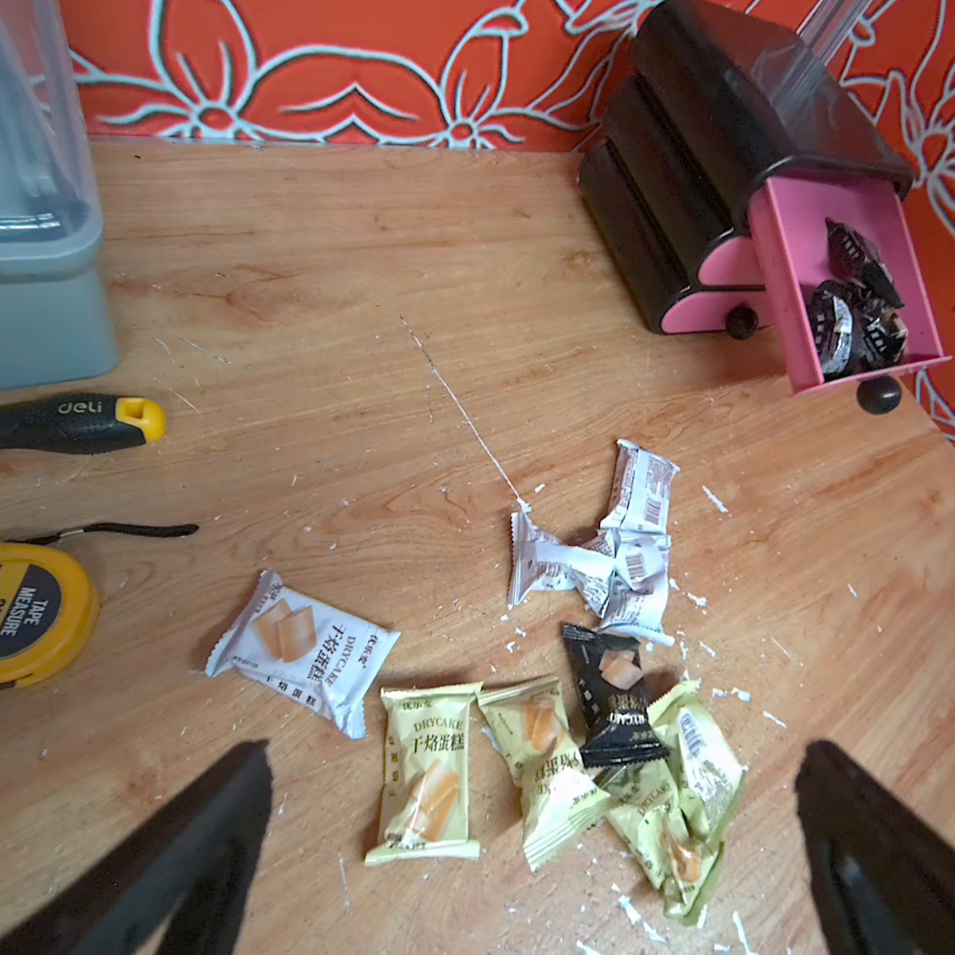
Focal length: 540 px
Query: If this camera image were flipped horizontally twice, which side of the black packet at x=623, y=741 would the yellow tape measure be on: right or left?
(1) right (2) left
Result: 2
Query: Moving the black packet at x=623, y=741 away from the photo's centre by pushing: which side is the pusher on, right or left?
(1) left (2) right
Result: 1
Query: One person says the yellow tape measure is left of the white packet at x=294, y=645 in the camera view; another says right. Which word did the mistaken person use: right or left?
(1) right (2) left
Result: 1
Query: From the camera's view, which side of the gripper is the white packet at x=294, y=645 not on, left or right?
(1) left (2) right
Result: 2
